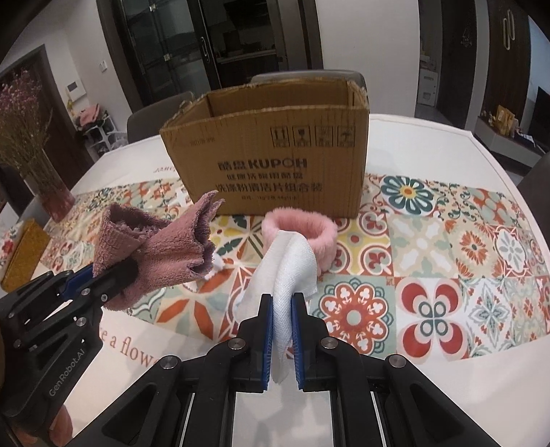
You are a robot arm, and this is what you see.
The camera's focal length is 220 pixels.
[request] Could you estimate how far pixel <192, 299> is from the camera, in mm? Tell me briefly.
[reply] Somewhere near 240 millimetres.
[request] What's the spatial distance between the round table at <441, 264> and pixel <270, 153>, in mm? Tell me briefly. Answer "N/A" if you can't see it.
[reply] roughly 239 millimetres
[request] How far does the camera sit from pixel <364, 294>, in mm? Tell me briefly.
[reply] Around 211 millimetres.
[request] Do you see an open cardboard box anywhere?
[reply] yep
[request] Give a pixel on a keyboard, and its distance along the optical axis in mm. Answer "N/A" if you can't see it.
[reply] N/A
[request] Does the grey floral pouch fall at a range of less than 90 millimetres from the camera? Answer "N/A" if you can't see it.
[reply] N/A
